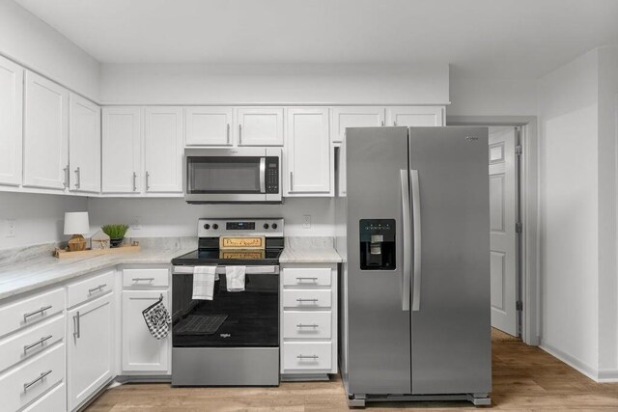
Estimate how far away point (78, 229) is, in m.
2.727
